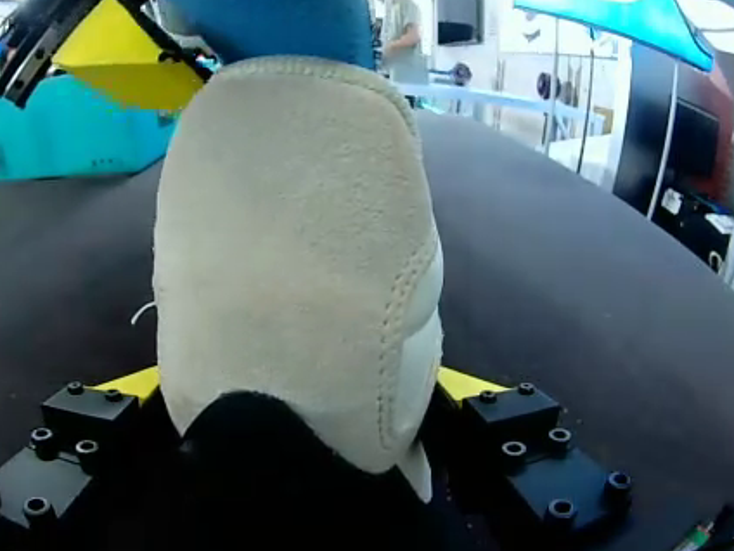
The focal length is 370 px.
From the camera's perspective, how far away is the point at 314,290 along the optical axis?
2.49 inches

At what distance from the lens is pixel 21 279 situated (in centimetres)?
16.8

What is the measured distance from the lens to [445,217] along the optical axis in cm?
31.5

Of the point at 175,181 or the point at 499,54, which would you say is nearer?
the point at 175,181

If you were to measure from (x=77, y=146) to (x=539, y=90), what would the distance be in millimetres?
4165

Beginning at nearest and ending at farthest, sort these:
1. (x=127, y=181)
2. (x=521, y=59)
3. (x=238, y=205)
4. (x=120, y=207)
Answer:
1. (x=238, y=205)
2. (x=120, y=207)
3. (x=127, y=181)
4. (x=521, y=59)

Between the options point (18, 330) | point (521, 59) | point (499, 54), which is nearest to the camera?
point (18, 330)

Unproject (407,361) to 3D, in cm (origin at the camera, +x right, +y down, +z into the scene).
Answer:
(0.8, 1.7, 7.1)

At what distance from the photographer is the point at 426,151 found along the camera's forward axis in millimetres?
532

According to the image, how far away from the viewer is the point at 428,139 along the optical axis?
0.61m

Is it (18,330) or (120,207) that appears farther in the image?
(120,207)

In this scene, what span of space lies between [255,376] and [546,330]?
0.18 m

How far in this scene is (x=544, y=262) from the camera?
25.9 cm

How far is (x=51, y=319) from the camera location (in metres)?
0.15

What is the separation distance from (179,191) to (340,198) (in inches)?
1.26

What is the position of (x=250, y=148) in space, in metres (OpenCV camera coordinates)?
(-0.021, -0.023, 0.061)

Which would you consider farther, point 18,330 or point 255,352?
point 18,330

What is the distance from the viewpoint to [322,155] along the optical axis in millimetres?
61

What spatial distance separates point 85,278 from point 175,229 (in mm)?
187

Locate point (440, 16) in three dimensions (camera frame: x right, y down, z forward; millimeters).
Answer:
(1347, -3951, 4637)

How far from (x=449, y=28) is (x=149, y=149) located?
19.115 feet

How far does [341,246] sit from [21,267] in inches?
10.69

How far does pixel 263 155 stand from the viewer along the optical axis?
6.1 cm
